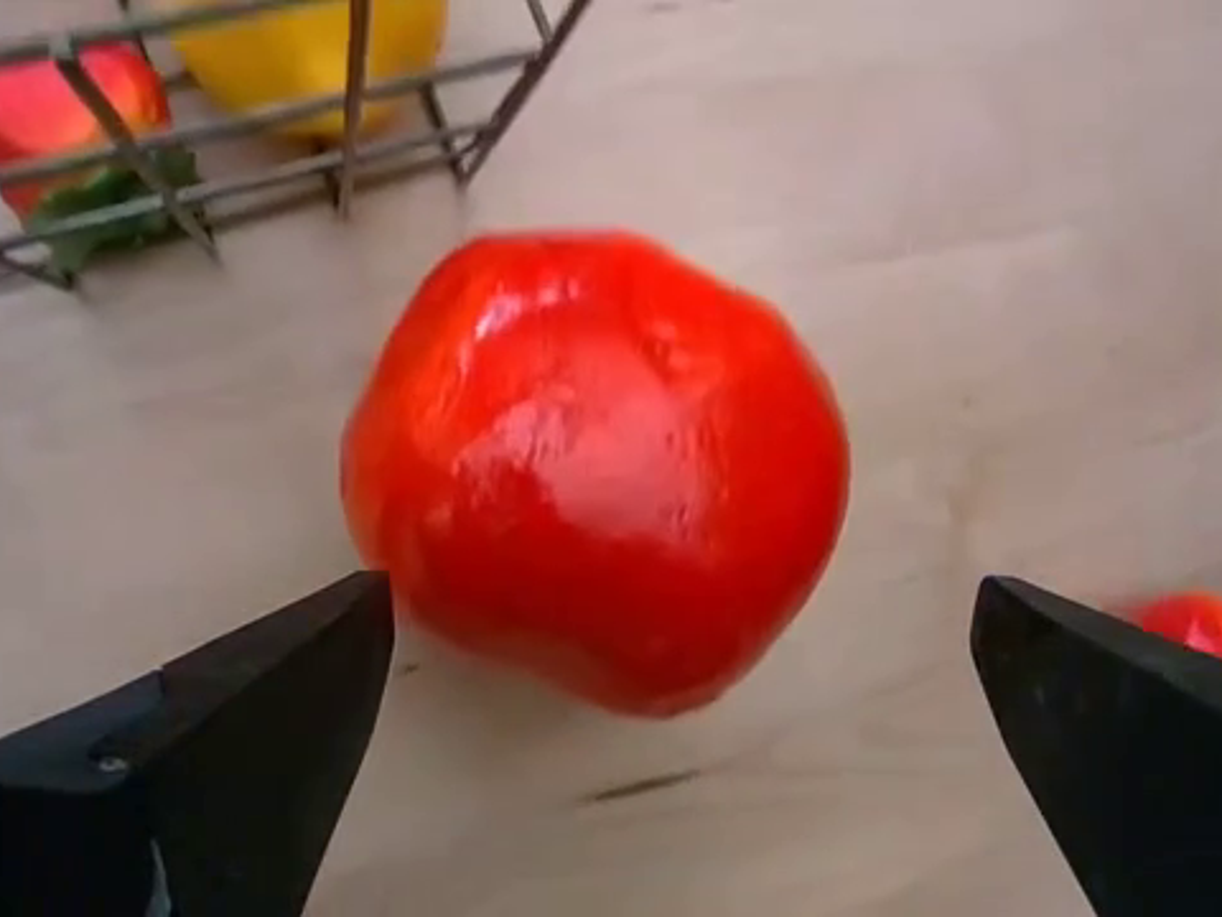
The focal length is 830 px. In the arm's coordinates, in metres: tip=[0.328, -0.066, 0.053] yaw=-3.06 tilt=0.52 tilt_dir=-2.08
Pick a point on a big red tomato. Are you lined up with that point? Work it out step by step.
Big red tomato: pixel (599, 472)
Where the gripper would land: (643, 608)
Error right in the image ≈ -0.008 m
Error up in the image ≈ 0.019 m
Image right, in the arm's axes = (cos(yaw), sin(yaw)) = (cos(-3.06), sin(-3.06)) = (-0.997, -0.082)
Image up, in the arm's axes = (-sin(yaw), cos(yaw)) = (0.082, -0.997)
Move = error right × image right + error up × image up = -0.008 × (-0.997, -0.082) + 0.019 × (0.082, -0.997) = (0.010, -0.018) m
Goal = tip + move = (0.328, -0.066) + (0.010, -0.018) = (0.338, -0.084) m
Distance to move = √(0.010² + (-0.018)²) = 0.021 m
Lined up (within 0.02 m)? 0.021 ≥ 0.02, so no
